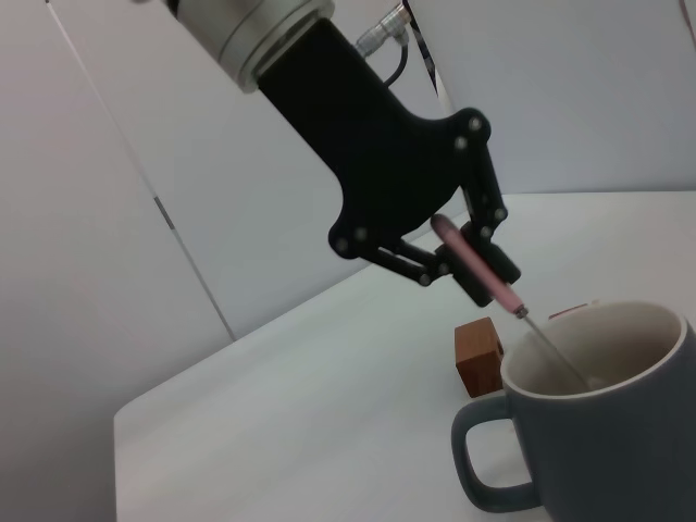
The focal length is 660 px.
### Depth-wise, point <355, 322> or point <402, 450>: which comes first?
point <402, 450>

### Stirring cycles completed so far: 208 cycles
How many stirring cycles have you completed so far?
I have completed 208 stirring cycles so far.

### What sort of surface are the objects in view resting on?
A plain white tabletop.

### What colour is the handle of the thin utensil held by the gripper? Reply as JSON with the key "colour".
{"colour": "pink"}

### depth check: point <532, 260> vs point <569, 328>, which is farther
point <532, 260>

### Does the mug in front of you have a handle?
Yes, it does.

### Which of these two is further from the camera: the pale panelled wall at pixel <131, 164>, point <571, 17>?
pale panelled wall at pixel <131, 164>

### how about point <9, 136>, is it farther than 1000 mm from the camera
no

